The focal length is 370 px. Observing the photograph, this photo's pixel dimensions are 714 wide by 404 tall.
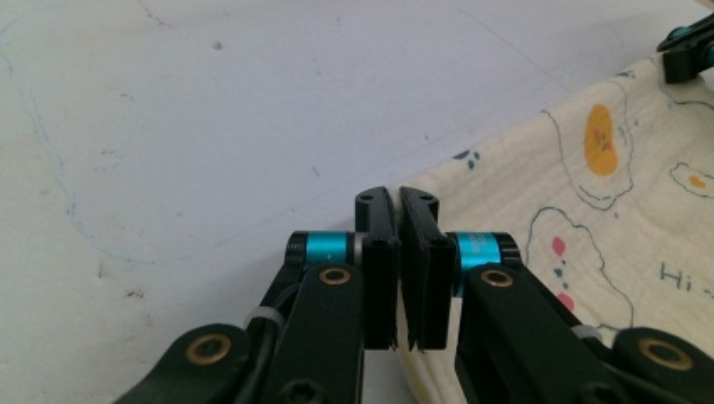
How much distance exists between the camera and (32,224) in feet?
0.425

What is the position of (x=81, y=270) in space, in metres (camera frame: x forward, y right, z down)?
(0.124, -0.094, 0.023)

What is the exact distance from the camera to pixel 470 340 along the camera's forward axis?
71 millimetres

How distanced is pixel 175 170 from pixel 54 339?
72 mm

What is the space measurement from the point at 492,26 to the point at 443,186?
7.92 inches

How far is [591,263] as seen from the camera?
167mm

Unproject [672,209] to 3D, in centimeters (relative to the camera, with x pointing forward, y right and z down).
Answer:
(20.0, 17.4, 0.4)

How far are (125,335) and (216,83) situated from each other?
12.7cm

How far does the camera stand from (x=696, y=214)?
0.201 meters

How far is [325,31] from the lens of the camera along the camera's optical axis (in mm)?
235

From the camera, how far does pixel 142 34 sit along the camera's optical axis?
199 millimetres

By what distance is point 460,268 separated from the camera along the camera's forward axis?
8.0 cm

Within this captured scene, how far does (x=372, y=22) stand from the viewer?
0.827ft

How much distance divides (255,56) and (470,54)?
0.478 feet

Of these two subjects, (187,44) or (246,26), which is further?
(246,26)

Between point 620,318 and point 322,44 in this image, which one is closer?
point 620,318

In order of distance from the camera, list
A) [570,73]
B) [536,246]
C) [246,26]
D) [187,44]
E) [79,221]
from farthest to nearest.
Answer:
[570,73], [246,26], [187,44], [536,246], [79,221]

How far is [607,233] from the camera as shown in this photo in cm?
17.9

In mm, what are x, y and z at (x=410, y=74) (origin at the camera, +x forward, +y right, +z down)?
(226, 33, -79)

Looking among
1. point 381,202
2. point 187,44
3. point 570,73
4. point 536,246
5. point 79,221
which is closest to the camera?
point 381,202

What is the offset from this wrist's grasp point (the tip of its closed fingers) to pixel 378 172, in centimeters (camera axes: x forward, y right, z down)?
(6.2, 0.0, -2.2)

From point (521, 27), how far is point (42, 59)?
315 mm

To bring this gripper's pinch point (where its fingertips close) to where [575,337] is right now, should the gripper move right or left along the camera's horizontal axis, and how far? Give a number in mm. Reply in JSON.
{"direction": "right", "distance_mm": 23}

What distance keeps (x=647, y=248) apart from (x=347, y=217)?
150 millimetres

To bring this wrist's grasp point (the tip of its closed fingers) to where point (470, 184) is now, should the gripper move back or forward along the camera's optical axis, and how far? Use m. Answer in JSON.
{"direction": "forward", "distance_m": 0.044}

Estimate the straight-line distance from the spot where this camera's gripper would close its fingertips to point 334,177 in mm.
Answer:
61

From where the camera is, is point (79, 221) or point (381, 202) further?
point (79, 221)
